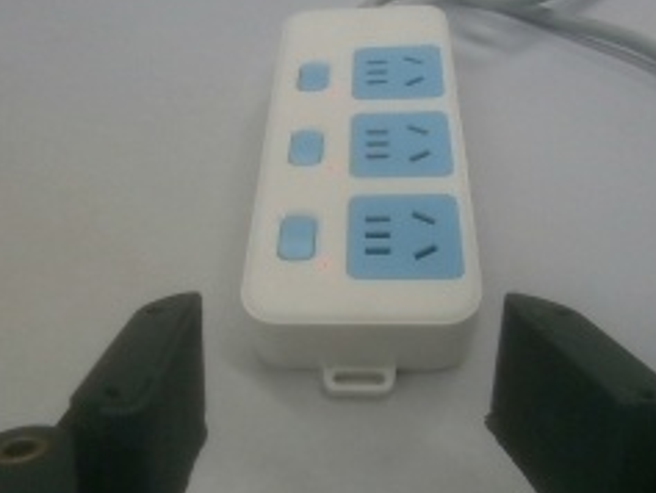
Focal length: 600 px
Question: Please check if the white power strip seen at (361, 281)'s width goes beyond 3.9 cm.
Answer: yes

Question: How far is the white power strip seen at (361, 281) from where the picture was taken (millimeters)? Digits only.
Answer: 177

